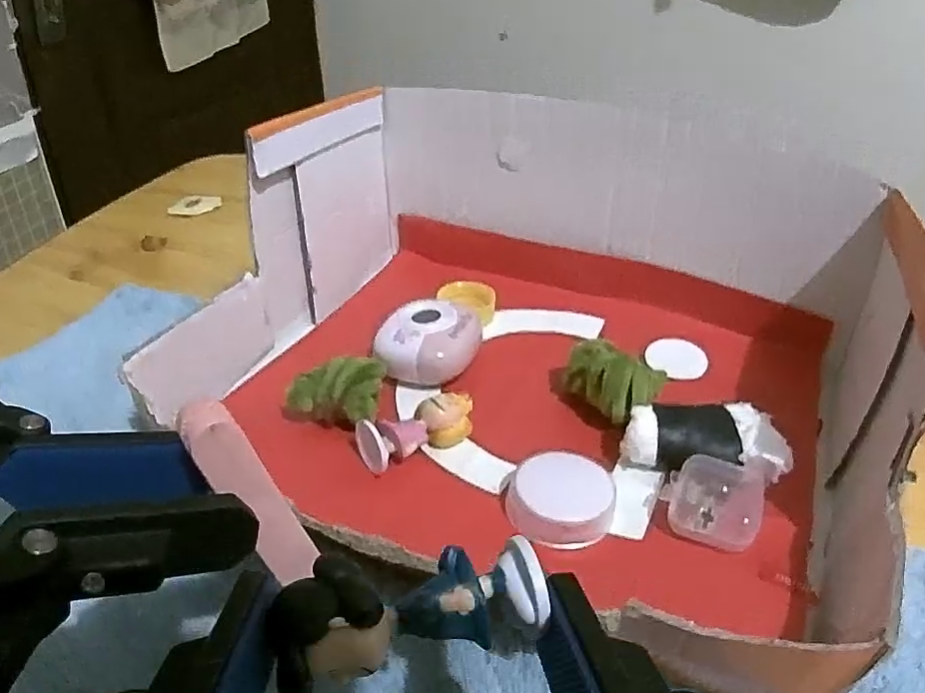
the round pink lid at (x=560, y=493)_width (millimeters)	39
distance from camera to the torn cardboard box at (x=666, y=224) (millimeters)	284
